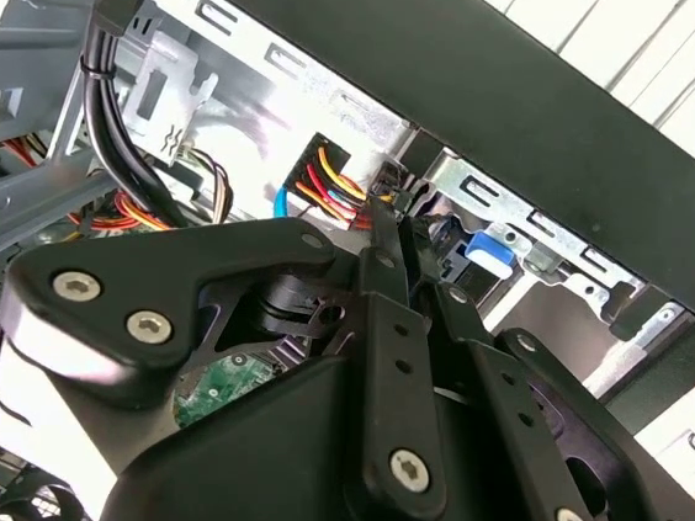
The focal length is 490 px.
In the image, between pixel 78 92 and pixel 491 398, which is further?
pixel 78 92

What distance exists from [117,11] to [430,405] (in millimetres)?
136

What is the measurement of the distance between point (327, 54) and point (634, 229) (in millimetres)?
105

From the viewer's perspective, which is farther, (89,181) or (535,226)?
(89,181)

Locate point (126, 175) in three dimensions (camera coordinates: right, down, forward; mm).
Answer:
(-99, -38, 220)

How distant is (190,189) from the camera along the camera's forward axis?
1.080 ft

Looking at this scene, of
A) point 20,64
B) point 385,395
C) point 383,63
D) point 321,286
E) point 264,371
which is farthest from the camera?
point 264,371

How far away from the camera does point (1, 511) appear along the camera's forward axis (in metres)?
0.342

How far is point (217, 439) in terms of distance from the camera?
0.063 m

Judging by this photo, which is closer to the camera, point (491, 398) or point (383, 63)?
point (491, 398)

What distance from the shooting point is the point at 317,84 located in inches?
5.55

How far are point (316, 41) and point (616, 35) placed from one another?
0.757ft

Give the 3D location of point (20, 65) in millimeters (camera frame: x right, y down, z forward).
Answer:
(-160, -95, 238)

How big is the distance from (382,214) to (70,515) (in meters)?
0.365

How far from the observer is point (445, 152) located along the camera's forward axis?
0.147 meters

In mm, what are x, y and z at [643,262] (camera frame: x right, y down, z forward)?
(93, 1, 150)

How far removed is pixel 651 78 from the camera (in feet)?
0.939

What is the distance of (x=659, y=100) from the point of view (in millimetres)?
291

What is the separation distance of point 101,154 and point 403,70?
13.6 centimetres

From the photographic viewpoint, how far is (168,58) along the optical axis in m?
0.247

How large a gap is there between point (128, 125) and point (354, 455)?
248 mm

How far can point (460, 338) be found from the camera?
0.356 feet

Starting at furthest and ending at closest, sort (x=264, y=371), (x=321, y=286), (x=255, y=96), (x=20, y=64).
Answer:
(x=264, y=371)
(x=255, y=96)
(x=20, y=64)
(x=321, y=286)
